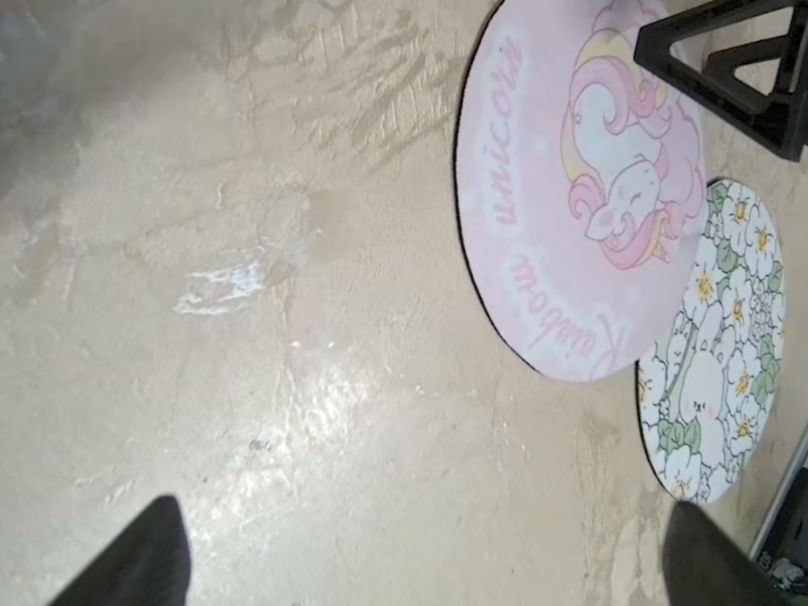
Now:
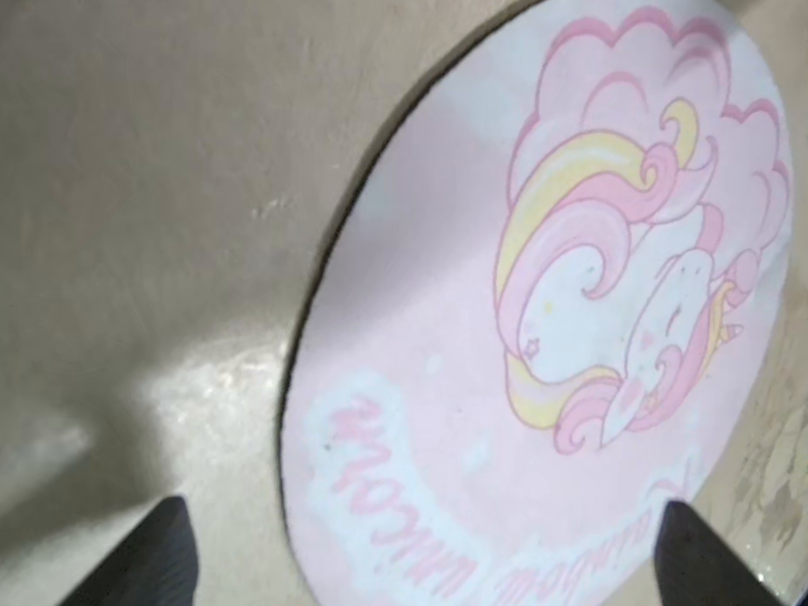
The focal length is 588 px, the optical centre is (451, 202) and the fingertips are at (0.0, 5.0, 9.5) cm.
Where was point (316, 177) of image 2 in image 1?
[152, 464]
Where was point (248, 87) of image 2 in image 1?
[96, 420]
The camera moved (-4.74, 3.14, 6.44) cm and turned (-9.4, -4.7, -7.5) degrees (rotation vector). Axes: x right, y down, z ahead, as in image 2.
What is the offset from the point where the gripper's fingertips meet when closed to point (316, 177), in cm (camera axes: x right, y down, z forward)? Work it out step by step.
Match in image 1: (152, 464)
Lens distortion: small, but non-square pixels can throw off triangulation
Depth by eye ≈ 10.2 cm
Right of the camera = (x - centre x) * depth / focal length = (316 - 451) * 10.2 / 588 = -2.3 cm
Down from the camera = (y - centre y) * depth / focal length = (177 - 202) * 10.2 / 588 = -0.4 cm
From the fingertips = (right, down, depth) - fingertips = (-2.3, -0.4, 10.2) - (0.0, 5.0, 9.5) = (-2.3, -5.4, 0.7) cm
Between the fingers? no
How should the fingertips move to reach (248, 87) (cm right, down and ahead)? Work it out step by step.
Match in image 1: (96, 420)
Lens distortion: small, but non-square pixels can throw off triangulation
Depth by eye ≈ 9.2 cm
Right of the camera = (x - centre x) * depth / focal length = (248 - 451) * 9.2 / 588 = -3.2 cm
Down from the camera = (y - centre y) * depth / focal length = (87 - 202) * 9.2 / 588 = -1.8 cm
From the fingertips = (right, down, depth) - fingertips = (-3.2, -1.8, 9.2) - (0.0, 5.0, 9.5) = (-3.2, -6.8, -0.3) cm
Between the fingers? no
